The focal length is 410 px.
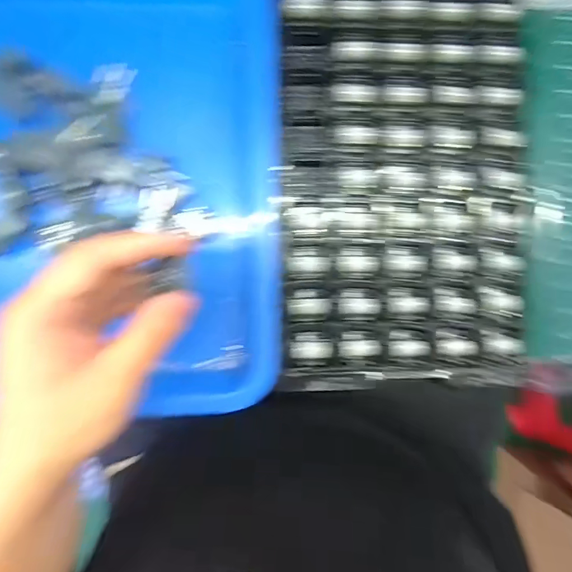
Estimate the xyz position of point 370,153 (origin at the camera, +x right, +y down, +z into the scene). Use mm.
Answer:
(66, -104, 311)

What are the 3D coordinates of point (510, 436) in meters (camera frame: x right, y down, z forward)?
(0.569, 0.378, 1.042)

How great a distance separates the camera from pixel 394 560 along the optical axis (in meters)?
0.381

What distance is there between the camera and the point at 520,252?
1.023 ft

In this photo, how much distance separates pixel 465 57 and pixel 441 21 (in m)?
0.033

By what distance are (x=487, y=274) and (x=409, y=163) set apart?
10.6 centimetres

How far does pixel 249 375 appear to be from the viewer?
0.315m

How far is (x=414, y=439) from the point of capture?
0.410 metres

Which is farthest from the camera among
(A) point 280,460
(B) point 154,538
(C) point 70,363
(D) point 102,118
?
(A) point 280,460

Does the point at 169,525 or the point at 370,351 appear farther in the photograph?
the point at 169,525

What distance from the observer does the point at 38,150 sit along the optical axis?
300 millimetres

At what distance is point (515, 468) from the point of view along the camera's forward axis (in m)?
0.955

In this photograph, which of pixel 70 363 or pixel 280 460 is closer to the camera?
pixel 70 363

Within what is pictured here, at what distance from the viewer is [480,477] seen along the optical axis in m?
0.418

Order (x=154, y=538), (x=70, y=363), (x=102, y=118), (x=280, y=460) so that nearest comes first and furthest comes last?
(x=70, y=363), (x=102, y=118), (x=154, y=538), (x=280, y=460)

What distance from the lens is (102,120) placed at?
302 mm

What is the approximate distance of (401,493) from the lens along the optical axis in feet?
1.314

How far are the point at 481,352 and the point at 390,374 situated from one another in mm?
74

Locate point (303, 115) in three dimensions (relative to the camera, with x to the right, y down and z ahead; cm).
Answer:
(1.4, -13.4, 31.4)

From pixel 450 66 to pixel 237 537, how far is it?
18.12 inches

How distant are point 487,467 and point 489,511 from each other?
5.2cm

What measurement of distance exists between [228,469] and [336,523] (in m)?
0.118

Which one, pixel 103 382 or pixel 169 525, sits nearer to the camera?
pixel 103 382
